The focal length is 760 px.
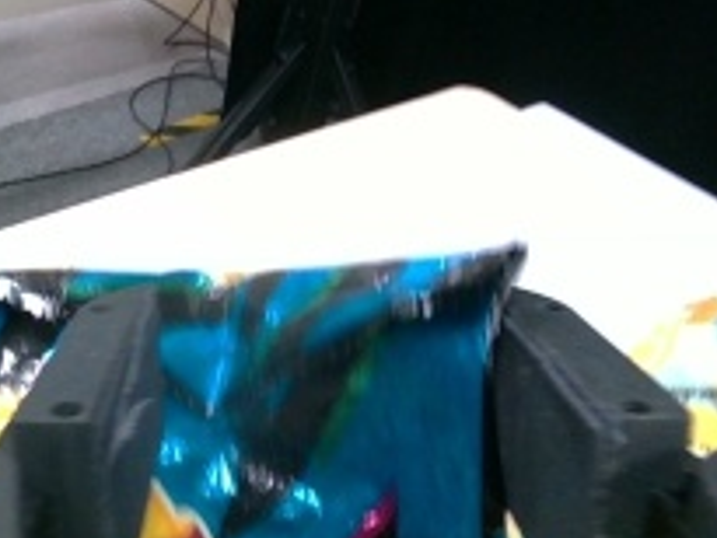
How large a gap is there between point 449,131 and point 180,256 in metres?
0.243

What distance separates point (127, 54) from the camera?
1913mm

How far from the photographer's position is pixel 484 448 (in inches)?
3.75

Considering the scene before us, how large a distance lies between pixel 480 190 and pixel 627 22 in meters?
0.991

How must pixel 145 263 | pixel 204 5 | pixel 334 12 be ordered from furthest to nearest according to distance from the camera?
pixel 204 5
pixel 334 12
pixel 145 263

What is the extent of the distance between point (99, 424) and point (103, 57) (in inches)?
78.28

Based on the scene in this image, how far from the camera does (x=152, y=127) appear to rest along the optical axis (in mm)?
1700

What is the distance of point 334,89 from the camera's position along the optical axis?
1.562m

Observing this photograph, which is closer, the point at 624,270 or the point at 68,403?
the point at 68,403

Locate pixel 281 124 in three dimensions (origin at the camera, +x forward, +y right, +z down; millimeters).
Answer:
(1629, -169, -309)

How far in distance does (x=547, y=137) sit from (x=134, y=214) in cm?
31.5

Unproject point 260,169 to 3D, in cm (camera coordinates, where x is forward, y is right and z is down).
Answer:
(46.6, -6.1, -6.1)

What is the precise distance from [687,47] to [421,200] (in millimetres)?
1010

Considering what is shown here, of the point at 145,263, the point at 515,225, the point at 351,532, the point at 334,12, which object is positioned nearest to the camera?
the point at 351,532

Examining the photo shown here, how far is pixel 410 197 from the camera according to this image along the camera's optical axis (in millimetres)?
474

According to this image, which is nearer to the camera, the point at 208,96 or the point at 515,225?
the point at 515,225

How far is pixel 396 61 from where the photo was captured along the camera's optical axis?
1.629 metres

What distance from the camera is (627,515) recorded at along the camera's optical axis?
75 mm

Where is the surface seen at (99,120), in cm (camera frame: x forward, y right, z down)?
(167.3, -58.9, -33.9)

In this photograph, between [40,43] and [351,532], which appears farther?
[40,43]

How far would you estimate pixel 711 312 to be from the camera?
305mm

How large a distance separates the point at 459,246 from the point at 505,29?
113.4 centimetres

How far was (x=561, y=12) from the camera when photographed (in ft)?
4.612
